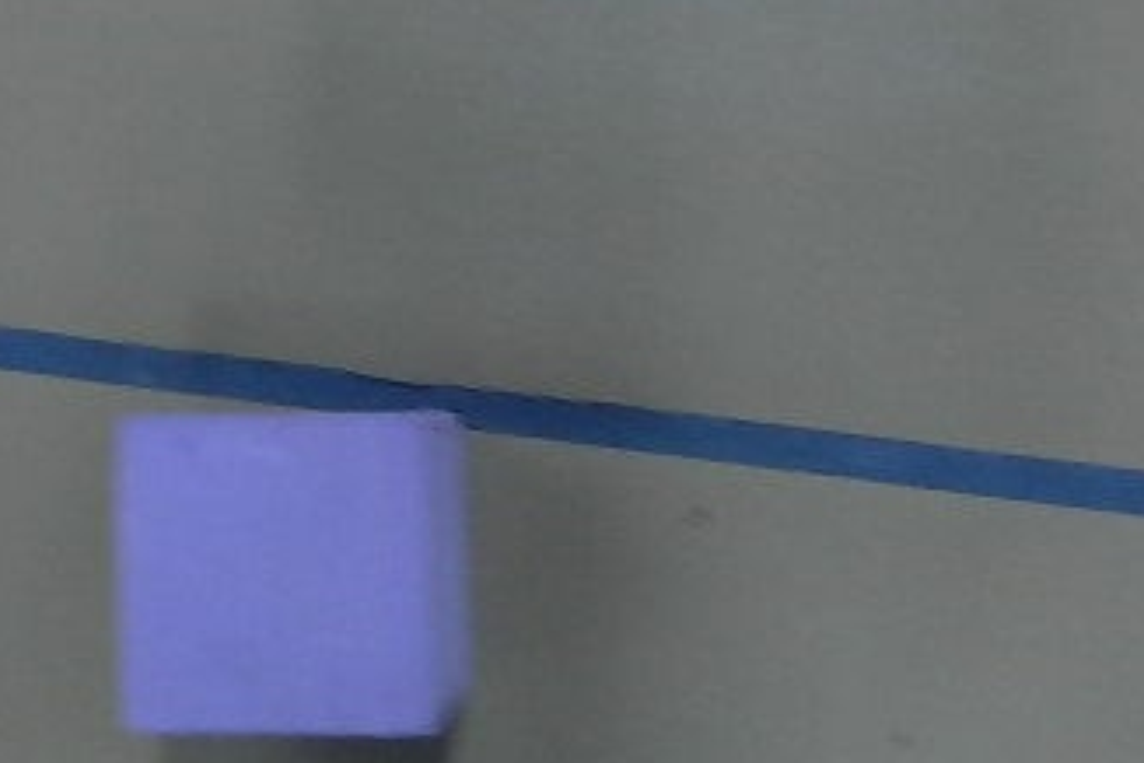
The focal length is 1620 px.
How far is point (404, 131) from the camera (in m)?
0.37
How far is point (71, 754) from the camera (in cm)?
36.8
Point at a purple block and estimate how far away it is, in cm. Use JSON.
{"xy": [288, 547], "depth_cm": 30.8}
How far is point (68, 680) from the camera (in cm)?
36.9
